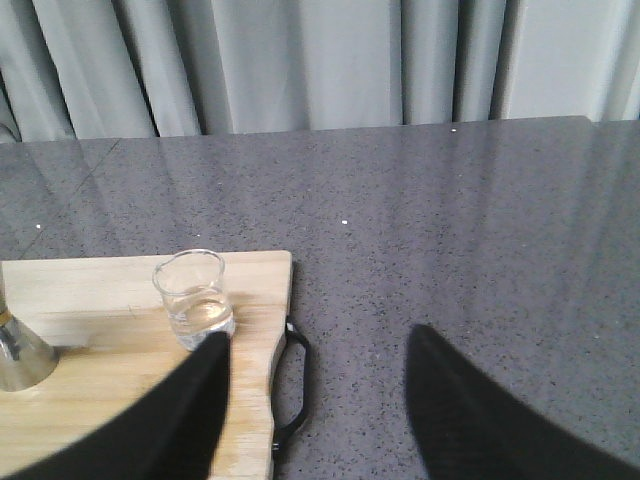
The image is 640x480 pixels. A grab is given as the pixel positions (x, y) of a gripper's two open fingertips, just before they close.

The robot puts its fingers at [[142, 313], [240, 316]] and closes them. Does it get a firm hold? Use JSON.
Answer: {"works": true}

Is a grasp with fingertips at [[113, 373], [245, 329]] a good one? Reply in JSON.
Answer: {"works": false, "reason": "misses"}

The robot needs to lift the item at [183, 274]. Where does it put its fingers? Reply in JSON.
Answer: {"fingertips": [[146, 316], [244, 287]]}

